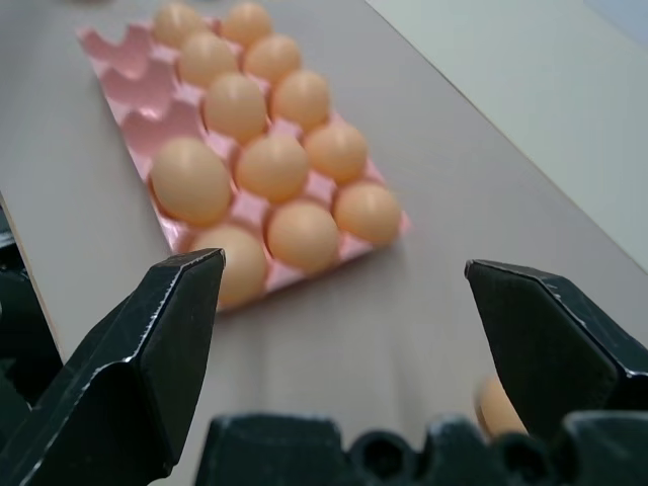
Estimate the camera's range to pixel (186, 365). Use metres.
roughly 0.072 m
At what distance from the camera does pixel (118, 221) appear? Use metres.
roughly 0.234 m
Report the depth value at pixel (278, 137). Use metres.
roughly 0.233 m
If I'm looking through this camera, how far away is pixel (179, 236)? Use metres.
roughly 0.204 m
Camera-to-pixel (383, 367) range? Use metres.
roughly 0.209 m
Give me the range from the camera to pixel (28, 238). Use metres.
roughly 0.216 m
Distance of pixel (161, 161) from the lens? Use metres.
roughly 0.204 m
